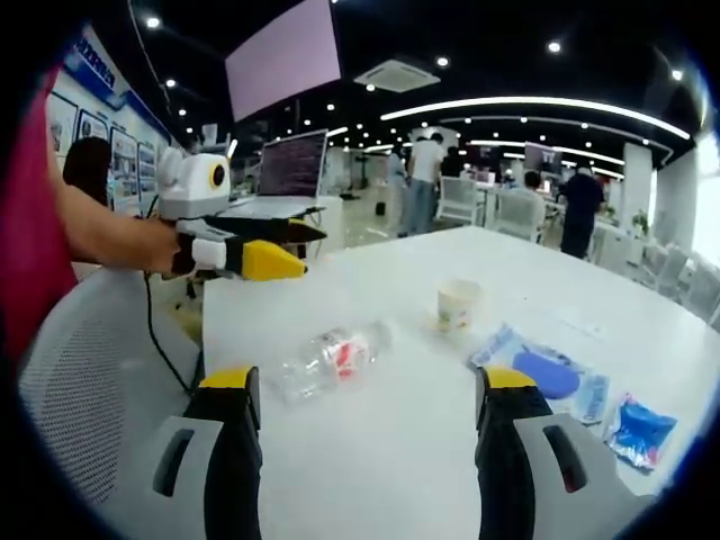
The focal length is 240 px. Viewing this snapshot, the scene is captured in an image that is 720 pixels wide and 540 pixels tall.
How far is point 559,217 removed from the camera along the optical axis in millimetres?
2172

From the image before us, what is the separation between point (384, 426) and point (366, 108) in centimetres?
561.4

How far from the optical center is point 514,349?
28.7 cm

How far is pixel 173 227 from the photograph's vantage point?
17.4 cm

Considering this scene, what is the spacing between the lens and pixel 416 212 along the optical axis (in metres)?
3.264

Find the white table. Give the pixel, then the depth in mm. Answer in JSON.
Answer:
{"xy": [383, 450], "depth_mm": 179}

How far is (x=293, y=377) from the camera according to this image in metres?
0.247

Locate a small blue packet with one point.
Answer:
(641,430)

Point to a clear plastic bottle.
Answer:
[332, 358]

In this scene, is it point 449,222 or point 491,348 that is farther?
point 449,222

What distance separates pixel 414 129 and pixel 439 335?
5.749 m

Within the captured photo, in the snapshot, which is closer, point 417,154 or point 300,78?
point 300,78

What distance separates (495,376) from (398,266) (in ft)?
1.741

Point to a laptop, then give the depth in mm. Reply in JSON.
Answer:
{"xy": [290, 169], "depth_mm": 739}

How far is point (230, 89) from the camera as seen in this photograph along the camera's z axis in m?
0.671

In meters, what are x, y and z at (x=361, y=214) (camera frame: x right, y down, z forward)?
(-0.069, -1.048, 4.864)

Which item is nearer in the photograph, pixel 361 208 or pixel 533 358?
pixel 533 358

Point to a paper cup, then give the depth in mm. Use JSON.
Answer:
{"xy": [458, 304], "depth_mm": 307}

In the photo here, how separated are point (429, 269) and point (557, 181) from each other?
10.201 feet

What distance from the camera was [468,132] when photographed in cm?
480.3

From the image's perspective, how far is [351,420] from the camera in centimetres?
21.6

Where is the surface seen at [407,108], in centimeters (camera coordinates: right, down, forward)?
(88.6, -324.3, 412.8)

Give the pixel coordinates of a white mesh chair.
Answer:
[79, 371]
